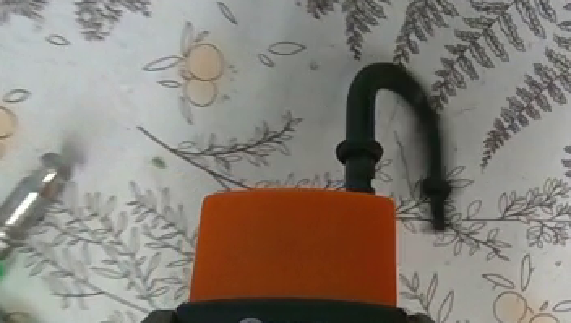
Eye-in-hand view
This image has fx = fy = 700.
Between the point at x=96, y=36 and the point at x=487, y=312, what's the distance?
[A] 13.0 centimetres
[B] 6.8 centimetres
A
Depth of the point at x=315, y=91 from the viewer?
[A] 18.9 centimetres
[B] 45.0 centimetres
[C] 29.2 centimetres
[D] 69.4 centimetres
A
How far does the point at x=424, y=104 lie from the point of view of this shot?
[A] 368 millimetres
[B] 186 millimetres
B
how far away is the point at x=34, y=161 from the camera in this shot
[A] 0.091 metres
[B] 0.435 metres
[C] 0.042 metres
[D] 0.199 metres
D
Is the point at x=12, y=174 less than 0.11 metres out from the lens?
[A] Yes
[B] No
B
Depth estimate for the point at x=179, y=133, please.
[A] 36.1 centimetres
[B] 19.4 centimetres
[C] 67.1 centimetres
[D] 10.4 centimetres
B
